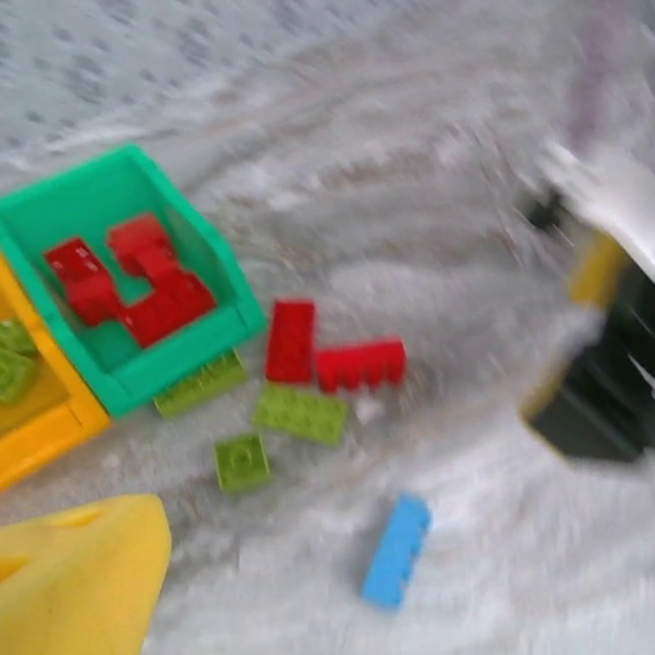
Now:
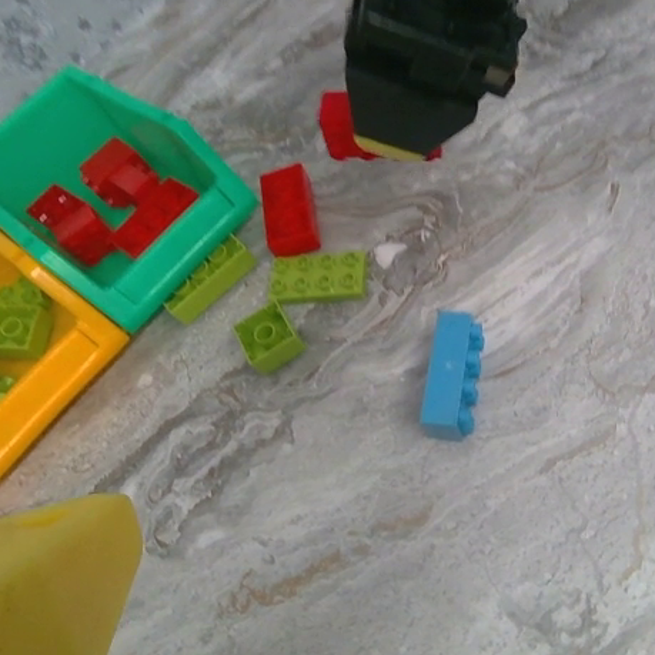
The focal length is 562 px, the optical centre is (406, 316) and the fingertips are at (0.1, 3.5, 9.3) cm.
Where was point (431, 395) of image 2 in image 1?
[377, 568]
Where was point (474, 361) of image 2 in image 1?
[418, 545]
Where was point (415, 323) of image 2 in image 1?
[376, 484]
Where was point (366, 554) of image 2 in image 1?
out of view
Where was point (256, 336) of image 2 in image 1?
[232, 458]
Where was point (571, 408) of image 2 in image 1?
[486, 606]
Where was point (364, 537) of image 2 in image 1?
out of view
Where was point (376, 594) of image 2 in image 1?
out of view
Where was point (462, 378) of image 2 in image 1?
[406, 559]
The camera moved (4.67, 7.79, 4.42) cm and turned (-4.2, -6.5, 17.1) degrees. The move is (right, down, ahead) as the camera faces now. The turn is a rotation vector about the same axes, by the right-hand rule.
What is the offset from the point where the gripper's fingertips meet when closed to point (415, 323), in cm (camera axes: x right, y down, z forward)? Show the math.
In image 1: (376, 484)
Lens distortion: small
With the camera's turn undone = (376, 484) rotated by (4.2, 6.5, -17.1) degrees = (483, 433)
Disparity in y = 433 - 323 = 110 px
Pixels from centre = 433 - 316 = 117 px
Depth = (focal length * move down - pixels from centre * move ahead) / disparity = (562 * 7.79 - 117 * 4.42) / 110 = (4377.98 - 517.14) / 110 = 3860.84 / 110 = 35.1 cm
Right of the camera = (x - centre x) * depth / focal length = (415 - 406) * 35.1 / 562 = 0.6 cm
Down from the camera = (y - centre y) * depth / focal length = (323 - 316) * 35.1 / 562 = 0.4 cm
From the fingertips = (right, down, depth) - fingertips = (0.6, 0.4, 35.1) - (0.1, 3.5, 9.3) = (0.5, -3.1, 25.8) cm
Between the fingers? no
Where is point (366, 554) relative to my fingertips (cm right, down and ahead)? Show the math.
In image 1: out of view, so can't triangulate
Depth: about 28.9 cm
Right of the camera = (x - centre x) * depth / focal length = (366 - 406) * 28.9 / 562 = -2.1 cm
Down from the camera = (y - centre y) * depth / focal length = (554 - 316) * 28.9 / 562 = 12.2 cm
From the fingertips = (right, down, depth) - fingertips = (-2.1, 12.2, 28.9) - (0.1, 3.5, 9.3) = (-2.2, 8.7, 19.6) cm
Between the fingers? no
